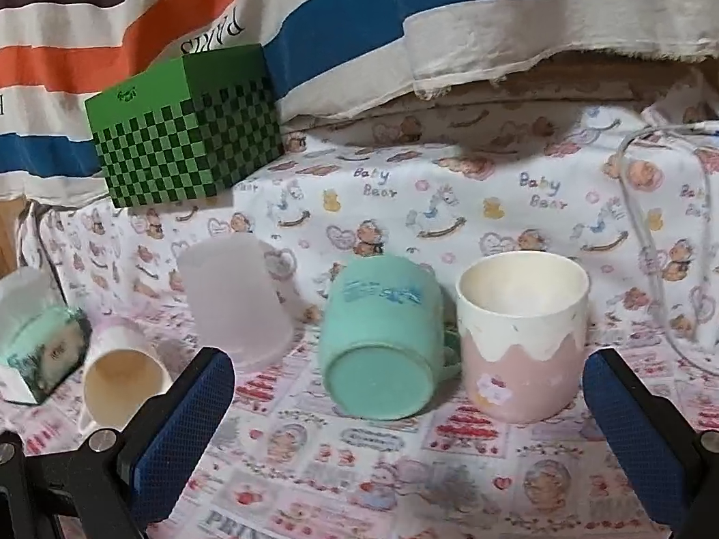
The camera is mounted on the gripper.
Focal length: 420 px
Q: Ignore everything else; how wide is the green cup at (384, 346)? Use a full sentence.
A: The real width of the green cup at (384, 346) is roughly 8.3 cm.
Q: Estimate the physical length of the green cup at (384, 346) from the picture. Use a full sentence.
A: End to end, the green cup at (384, 346) spans about 11.7 cm.
Q: What's the depth to the green cup at (384, 346)? Use a full sentence.
A: The distance from the camera to the green cup at (384, 346) comes out to 24.2 cm.
